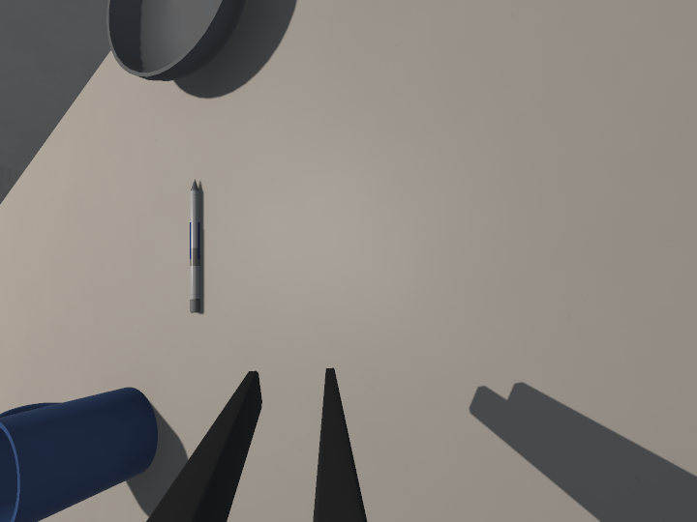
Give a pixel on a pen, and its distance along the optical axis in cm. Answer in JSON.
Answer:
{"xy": [195, 248], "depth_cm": 27.8}

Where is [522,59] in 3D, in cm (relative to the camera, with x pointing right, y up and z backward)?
(8.8, 10.2, -18.6)

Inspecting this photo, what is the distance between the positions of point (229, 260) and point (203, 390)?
0.324ft

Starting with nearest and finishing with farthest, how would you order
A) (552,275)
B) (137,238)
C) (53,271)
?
(552,275), (137,238), (53,271)

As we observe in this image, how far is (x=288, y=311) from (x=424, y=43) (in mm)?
182

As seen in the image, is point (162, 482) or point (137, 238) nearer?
point (162, 482)

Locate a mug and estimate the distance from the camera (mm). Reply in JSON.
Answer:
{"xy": [72, 450], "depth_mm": 241}

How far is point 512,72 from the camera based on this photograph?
0.19 metres

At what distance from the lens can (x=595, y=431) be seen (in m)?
0.16

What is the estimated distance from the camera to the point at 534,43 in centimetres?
18.4

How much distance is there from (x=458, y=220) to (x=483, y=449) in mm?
116

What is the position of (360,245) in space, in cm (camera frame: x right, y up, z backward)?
(0.7, 1.0, -22.1)

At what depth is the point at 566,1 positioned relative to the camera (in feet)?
0.59

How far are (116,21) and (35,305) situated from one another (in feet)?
0.99

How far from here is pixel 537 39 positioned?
0.602 ft

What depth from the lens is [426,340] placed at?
0.653 feet

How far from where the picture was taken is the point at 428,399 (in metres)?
0.20

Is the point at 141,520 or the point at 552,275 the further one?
the point at 141,520

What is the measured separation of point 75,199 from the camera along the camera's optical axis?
0.37 m
